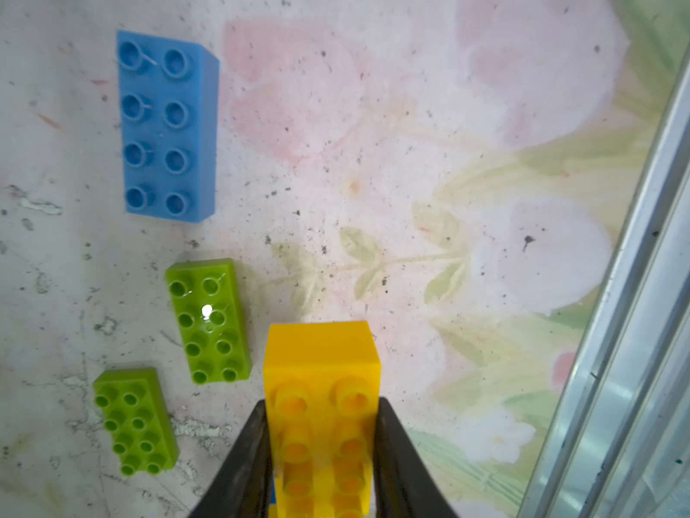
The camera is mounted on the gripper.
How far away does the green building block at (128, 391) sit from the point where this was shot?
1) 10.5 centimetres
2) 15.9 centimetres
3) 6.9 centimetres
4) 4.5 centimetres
2

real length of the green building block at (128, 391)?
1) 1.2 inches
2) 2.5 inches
2

